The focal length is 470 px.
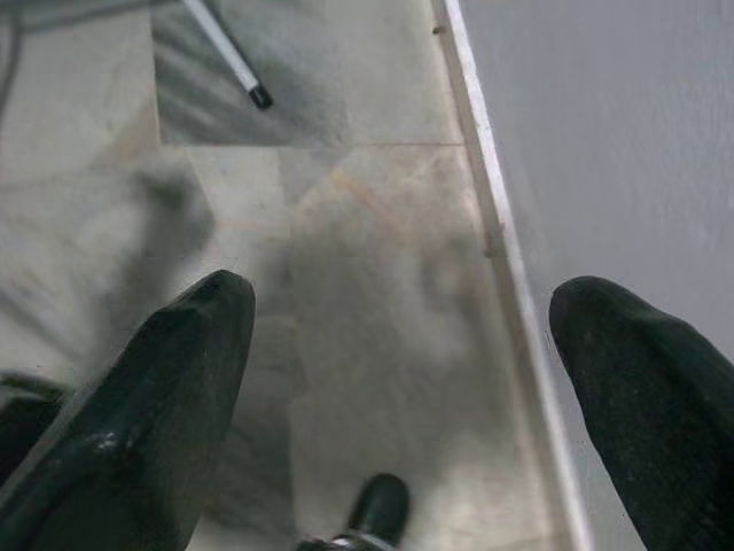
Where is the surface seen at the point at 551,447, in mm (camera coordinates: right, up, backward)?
(220, -211, -556)

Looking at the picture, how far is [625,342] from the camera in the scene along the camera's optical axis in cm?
7.4

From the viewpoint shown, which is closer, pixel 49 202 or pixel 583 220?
pixel 583 220

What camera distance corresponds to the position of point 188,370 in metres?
0.07

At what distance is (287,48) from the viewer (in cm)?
80.4

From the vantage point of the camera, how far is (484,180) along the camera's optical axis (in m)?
0.65

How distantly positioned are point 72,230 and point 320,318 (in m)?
0.44

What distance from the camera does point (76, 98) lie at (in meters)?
0.84

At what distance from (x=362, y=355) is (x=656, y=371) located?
621mm

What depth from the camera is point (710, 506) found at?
59 millimetres

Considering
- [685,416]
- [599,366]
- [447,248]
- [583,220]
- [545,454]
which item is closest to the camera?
[685,416]

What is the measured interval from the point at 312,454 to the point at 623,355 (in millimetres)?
638

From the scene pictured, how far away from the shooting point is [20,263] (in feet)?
2.51

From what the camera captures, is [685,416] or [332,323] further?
[332,323]

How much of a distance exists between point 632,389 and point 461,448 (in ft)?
2.02

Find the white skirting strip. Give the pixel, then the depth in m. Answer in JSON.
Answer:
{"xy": [514, 256], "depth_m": 0.596}

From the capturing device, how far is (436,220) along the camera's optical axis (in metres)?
0.71

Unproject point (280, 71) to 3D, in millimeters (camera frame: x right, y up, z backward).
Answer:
(-145, 336, -795)
